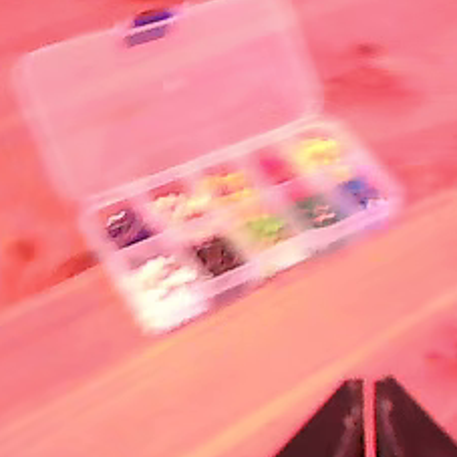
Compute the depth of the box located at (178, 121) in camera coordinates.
The depth is 0.424 m.
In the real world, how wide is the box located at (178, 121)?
Just about 0.129 m.
